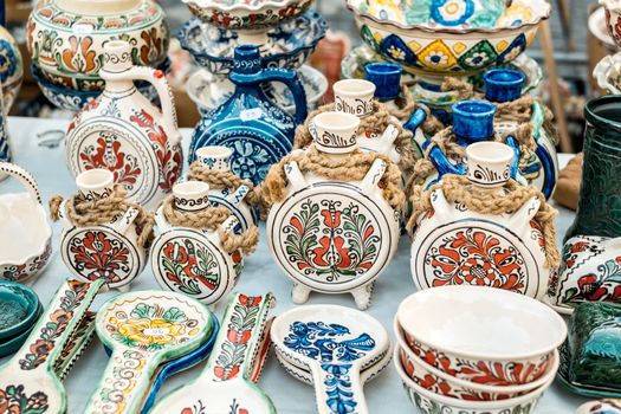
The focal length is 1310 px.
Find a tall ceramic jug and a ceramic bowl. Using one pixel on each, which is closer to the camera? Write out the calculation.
Tall ceramic jug: at (128, 130), depth ≈ 152.8 cm
Ceramic bowl: at (482, 332), depth ≈ 124.7 cm
Compare the depths: 124.7 < 152.8
Answer: ceramic bowl
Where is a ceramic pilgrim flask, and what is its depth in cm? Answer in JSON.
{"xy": [334, 212], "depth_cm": 135.1}
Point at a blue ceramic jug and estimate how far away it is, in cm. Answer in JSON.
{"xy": [252, 117], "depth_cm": 149.4}
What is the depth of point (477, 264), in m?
1.310
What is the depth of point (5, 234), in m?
1.507
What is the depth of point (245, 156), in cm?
150.4
